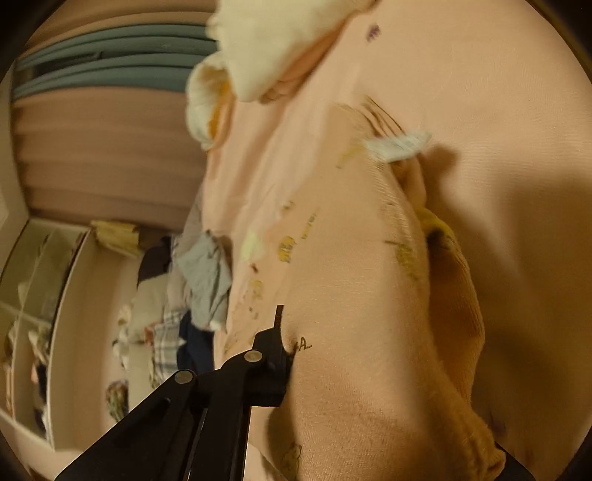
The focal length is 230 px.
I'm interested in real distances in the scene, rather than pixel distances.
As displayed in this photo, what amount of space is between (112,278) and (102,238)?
0.964 ft

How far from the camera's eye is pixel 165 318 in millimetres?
947

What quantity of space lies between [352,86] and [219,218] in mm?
450

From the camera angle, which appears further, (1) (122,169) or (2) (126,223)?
(2) (126,223)

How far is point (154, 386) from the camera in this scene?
74.3 cm

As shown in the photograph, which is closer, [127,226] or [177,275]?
[177,275]

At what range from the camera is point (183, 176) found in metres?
1.178

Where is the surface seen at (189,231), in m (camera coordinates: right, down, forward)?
(-0.516, -0.109, 1.029)

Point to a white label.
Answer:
[400, 144]

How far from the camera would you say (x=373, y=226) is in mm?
72

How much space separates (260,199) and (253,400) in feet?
1.032

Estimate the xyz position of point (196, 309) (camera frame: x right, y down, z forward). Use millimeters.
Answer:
(-292, 165, 618)

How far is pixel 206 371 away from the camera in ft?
2.097

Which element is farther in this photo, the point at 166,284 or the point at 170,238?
the point at 170,238

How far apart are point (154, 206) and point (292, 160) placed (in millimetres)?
1399

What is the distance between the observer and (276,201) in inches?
10.94

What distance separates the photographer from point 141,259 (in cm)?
139.1

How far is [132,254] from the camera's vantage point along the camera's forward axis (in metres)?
1.356
